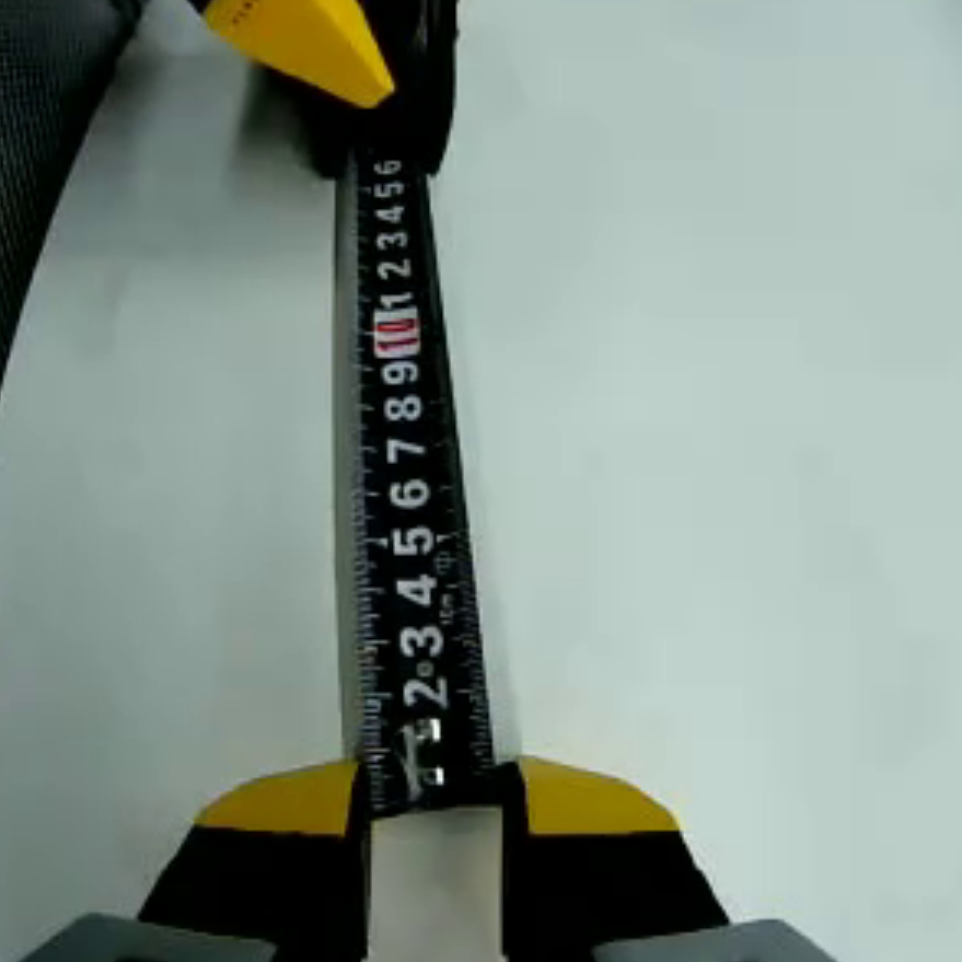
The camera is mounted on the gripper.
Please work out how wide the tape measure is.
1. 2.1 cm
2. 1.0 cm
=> 1
